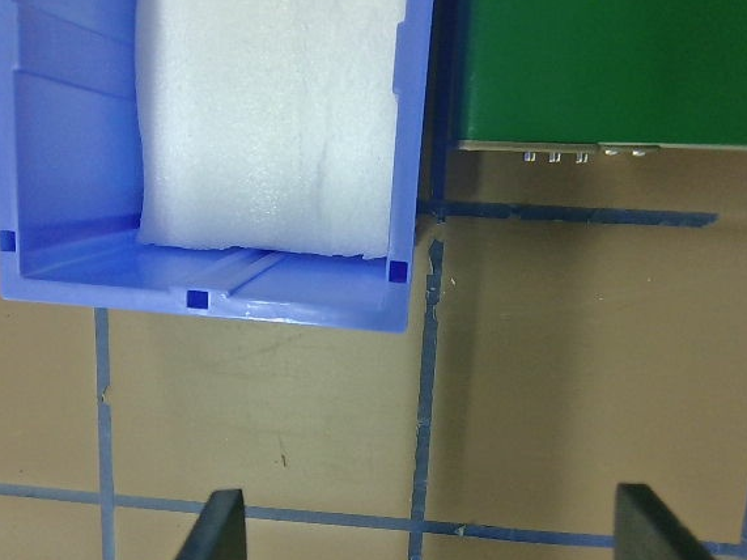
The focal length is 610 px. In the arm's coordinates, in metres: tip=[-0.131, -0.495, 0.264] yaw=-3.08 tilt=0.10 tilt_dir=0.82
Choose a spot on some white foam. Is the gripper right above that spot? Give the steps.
White foam: pixel (267, 105)
Spot straight below the gripper: (423, 301)
Offset right in the image ~ -0.099 m
Offset up in the image ~ 0.130 m
Image right, in the arm's axes = (cos(yaw), sin(yaw)) = (cos(-3.08), sin(-3.08)) = (-0.998, -0.062)
Image up, in the arm's axes = (-sin(yaw), cos(yaw)) = (0.062, -0.998)
Move = offset right * image right + offset up * image up = -0.099 * (-0.998, -0.062) + 0.130 * (0.062, -0.998) = (0.107, -0.124) m
Goal = tip + move = (-0.131, -0.495) + (0.107, -0.124) = (-0.024, -0.619) m
Length of the move = sqrt(0.107**2 + (-0.124)**2) = 0.164 m
Lined up (within 0.02 m)? 0.164 >= 0.02, so no
